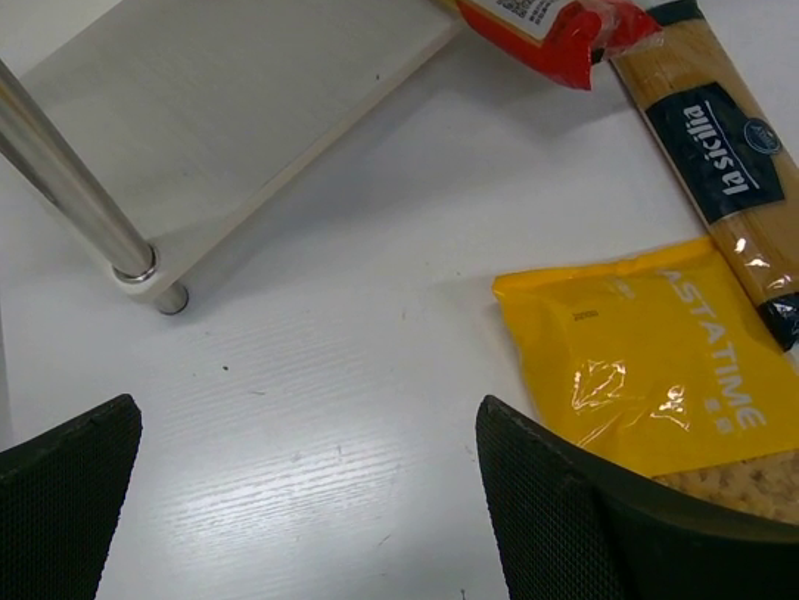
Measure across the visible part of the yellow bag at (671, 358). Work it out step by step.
Real size ≈ 15.6 cm
Opposite edges: (528, 385), (773, 340)
Size in pixels = √((773 - 528)² + (385 - 340)²) = 249 px
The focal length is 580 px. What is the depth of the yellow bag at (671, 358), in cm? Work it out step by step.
Depth = focal length × real size / size in pixels = 580 × 15.6 / 249 = 36.3 cm
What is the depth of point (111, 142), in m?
0.390
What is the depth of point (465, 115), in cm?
45.7
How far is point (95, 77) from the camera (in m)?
0.408
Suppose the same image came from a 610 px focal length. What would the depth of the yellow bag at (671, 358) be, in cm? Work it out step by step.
Depth = focal length × real size / size in pixels = 610 × 15.6 / 249 = 38.2 cm
